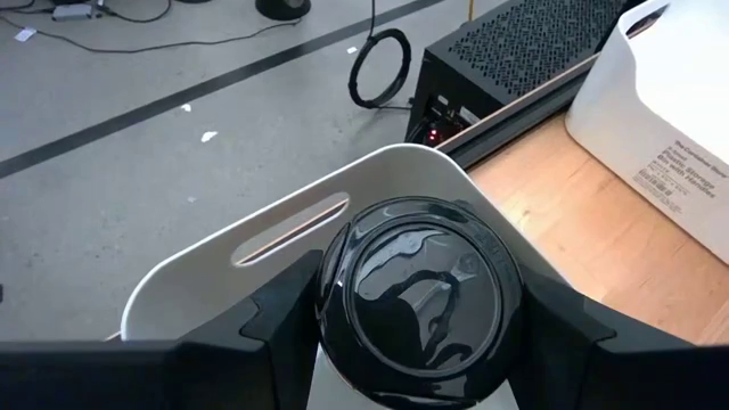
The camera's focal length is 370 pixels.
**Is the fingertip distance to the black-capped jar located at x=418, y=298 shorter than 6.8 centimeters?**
Yes

